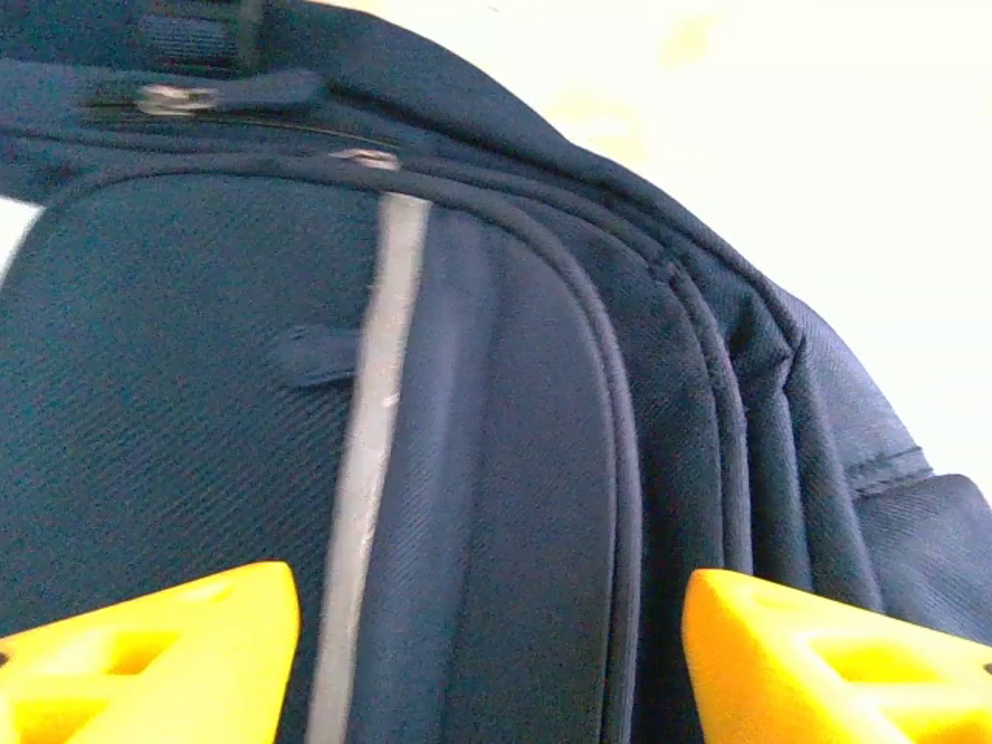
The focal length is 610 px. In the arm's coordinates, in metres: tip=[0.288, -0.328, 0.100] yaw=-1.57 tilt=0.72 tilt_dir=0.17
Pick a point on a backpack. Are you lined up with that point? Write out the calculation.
Backpack: at (338, 324)
Spot straight below the gripper: (507, 588)
Gap right in the image ≈ -0.036 m
Gap up in the image ≈ 0.053 m
Image right, in the arm's axes = (cos(yaw), sin(yaw)) = (cos(-1.57), sin(-1.57)) = (0.001, -1.000)
Image up, in the arm's axes = (-sin(yaw), cos(yaw)) = (1.000, 0.001)
Move = gap right · image right + gap up · image up = -0.036 · (0.001, -1.000) + 0.053 · (1.000, 0.001) = (0.053, 0.036) m
Target = tip + move = (0.288, -0.328) + (0.053, 0.036) = (0.341, -0.292) m
Length of the move = √(0.053² + 0.036²) = 0.064 m
Lined up (within 0.02 m)? 0.064 ≥ 0.02, so no
